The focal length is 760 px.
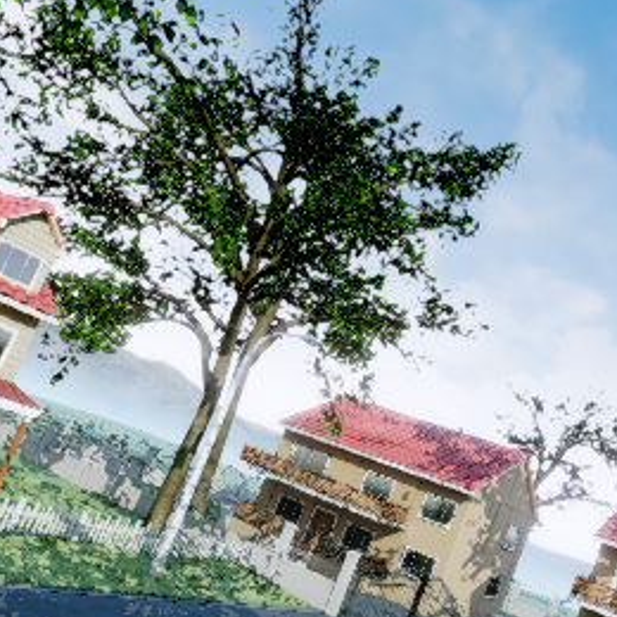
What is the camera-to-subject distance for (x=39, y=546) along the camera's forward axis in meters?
22.4

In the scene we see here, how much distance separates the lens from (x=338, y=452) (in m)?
43.2

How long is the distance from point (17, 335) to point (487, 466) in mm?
24331

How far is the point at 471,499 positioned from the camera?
37.6 metres

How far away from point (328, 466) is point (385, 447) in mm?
3606

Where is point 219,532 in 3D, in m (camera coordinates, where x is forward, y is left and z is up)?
(32.71, 3.58, -9.76)

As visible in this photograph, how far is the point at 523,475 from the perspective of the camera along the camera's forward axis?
42.3m

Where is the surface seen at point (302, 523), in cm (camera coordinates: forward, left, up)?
(4272, 11, -1239)

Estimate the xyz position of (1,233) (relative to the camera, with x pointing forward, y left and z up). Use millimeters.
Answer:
(25294, 8957, 2022)

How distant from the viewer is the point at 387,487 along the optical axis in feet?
133

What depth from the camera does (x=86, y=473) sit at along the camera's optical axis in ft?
127

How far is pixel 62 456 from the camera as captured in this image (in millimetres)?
40222

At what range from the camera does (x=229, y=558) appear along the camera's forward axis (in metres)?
32.0

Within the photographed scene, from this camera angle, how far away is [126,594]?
21.3 metres
